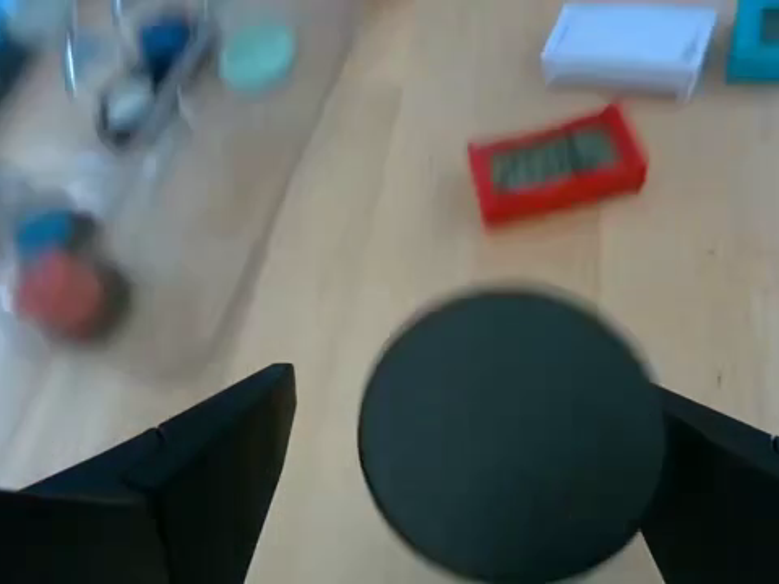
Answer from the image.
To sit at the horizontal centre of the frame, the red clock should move left.
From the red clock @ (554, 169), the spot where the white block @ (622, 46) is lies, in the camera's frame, 33 mm to the right, 54 mm up and 13 mm forward.
